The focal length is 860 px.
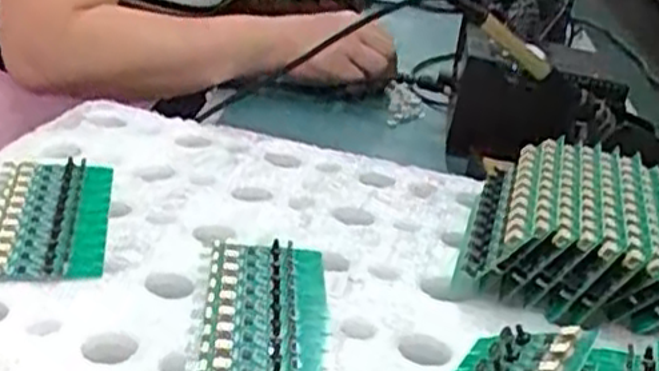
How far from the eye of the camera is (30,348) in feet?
1.318

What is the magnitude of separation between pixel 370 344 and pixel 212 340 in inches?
3.12

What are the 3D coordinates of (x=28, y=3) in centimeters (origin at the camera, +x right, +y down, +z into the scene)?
(-28.4, -17.2, 81.7)

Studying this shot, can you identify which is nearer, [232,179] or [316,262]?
[316,262]

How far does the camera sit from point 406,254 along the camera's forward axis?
0.519 meters

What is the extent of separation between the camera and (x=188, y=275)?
1.537ft

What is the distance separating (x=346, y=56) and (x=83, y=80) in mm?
262

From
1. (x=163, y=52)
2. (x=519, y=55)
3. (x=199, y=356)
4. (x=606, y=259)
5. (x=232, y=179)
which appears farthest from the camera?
(x=163, y=52)

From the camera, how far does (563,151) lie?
55.6cm

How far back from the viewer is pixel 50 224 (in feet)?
1.622

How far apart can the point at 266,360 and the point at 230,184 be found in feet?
0.663

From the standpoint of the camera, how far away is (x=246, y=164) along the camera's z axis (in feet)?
2.001

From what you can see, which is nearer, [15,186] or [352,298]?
[352,298]

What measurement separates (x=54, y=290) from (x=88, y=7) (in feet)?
1.488

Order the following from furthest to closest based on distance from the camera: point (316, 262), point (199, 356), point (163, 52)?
1. point (163, 52)
2. point (316, 262)
3. point (199, 356)

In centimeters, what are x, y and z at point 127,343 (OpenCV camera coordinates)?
(-9.7, 7.6, 41.6)

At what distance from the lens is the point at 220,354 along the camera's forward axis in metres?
0.399

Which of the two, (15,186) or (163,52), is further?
(163,52)

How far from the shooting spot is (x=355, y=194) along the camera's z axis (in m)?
0.591

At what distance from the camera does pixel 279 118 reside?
2.764ft

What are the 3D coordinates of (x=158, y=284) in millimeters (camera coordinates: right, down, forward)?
(-92, 53, 462)

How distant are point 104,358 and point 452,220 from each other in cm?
25.5

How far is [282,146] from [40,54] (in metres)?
0.314
